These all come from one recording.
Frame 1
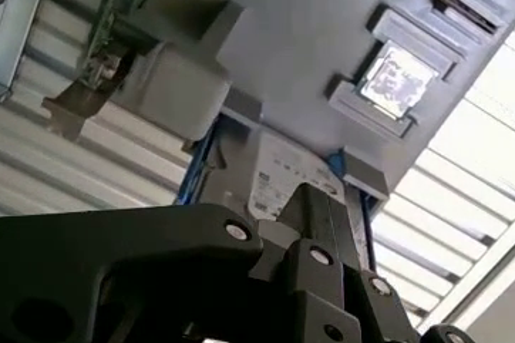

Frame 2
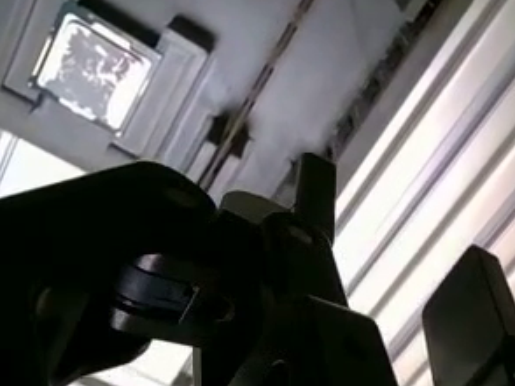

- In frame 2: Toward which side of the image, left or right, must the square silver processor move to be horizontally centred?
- right
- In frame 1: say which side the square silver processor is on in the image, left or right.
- right
